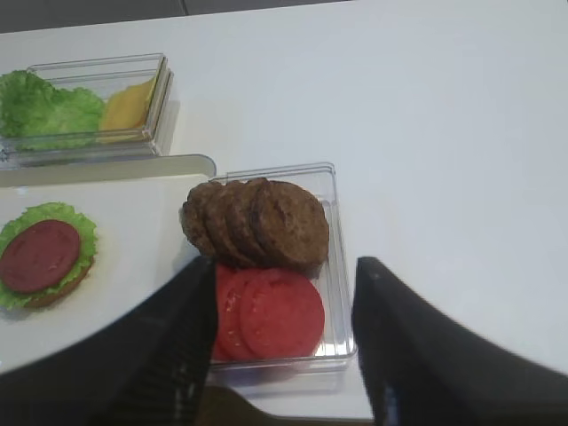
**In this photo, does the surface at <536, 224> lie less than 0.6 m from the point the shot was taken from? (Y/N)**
Y

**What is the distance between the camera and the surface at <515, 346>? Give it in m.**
Somewhere near 0.368 m.

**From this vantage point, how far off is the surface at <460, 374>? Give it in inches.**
I'd say 2.5 in.

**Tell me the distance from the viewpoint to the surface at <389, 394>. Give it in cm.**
It's 8.6 cm away.

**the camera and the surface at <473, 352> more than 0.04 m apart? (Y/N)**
Y

